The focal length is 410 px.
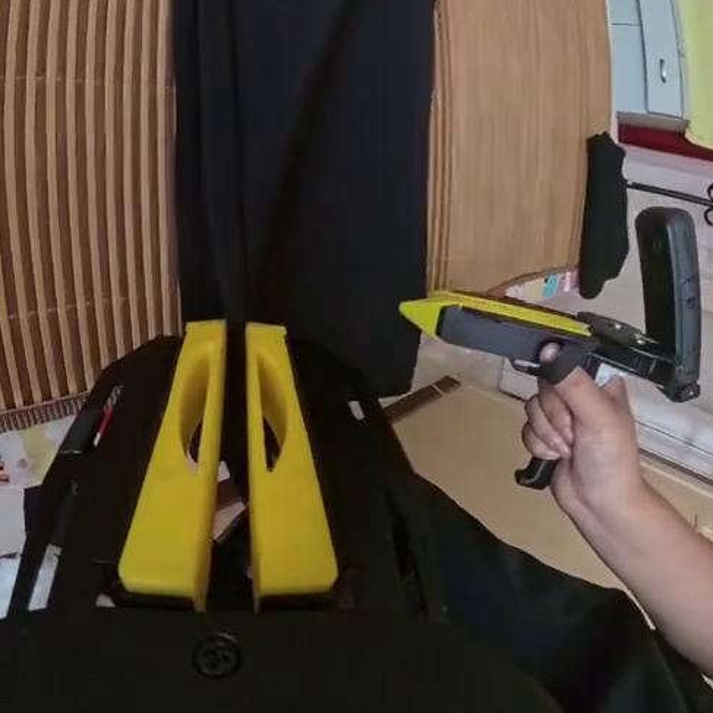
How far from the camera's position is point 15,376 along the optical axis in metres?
0.163

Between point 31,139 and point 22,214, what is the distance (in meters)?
0.037

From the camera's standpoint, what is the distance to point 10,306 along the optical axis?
0.151 meters

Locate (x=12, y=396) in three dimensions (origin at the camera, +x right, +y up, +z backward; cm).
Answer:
(-17.8, -2.4, -16.5)

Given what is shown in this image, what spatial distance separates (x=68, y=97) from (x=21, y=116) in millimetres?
25

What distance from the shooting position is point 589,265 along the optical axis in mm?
816

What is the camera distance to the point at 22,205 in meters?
0.139

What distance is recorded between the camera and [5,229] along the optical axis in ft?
0.449

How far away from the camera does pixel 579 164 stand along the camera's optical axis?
0.680 metres

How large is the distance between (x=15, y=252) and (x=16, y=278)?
0.013 meters

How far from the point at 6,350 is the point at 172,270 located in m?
0.103

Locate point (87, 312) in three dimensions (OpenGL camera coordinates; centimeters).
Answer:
(-13.9, 2.2, -18.2)

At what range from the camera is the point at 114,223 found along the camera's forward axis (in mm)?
176

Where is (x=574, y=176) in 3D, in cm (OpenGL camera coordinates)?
(41.6, 31.0, -67.7)

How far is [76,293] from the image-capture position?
17.5 cm

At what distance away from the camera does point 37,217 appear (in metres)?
0.147
